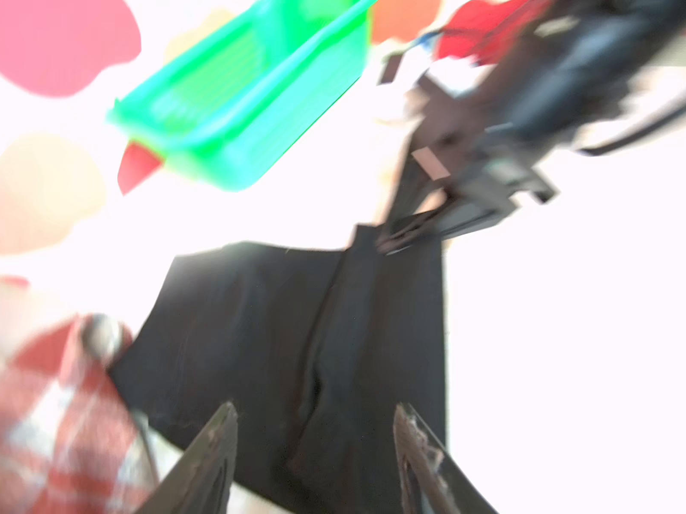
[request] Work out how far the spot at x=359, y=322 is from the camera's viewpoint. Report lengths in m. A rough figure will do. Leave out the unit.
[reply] 0.22
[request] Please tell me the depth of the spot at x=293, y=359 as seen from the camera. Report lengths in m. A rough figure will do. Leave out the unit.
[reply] 0.22
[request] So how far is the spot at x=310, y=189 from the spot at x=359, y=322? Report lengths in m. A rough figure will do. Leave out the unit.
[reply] 0.17
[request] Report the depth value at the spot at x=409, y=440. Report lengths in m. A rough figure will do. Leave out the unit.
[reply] 0.08
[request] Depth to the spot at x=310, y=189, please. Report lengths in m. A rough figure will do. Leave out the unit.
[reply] 0.33
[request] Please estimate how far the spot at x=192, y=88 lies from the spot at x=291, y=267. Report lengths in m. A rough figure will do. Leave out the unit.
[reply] 0.38
